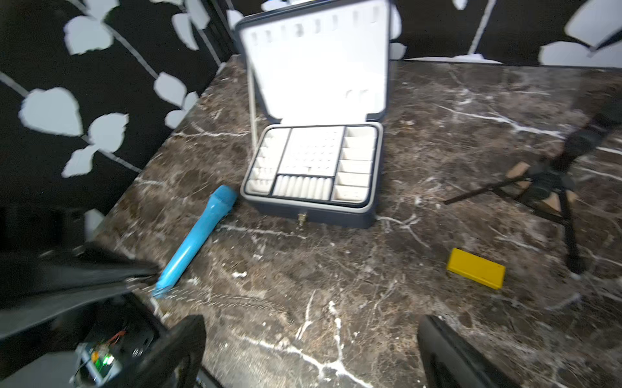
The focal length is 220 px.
What lateral offset separates the yellow block at column 476, row 267 from the gripper's fingertips?
[A] 227mm to the left
[B] 227mm to the right
=> B
How far do the arm's fingertips sit from the blue microphone at column 198, row 238?
[A] 759mm
[B] 405mm
=> B
Question for the scene: gripper goes 250mm ahead in its facing direction — is the yellow block at column 476, row 267 still beyond it?
[A] No
[B] Yes
=> A
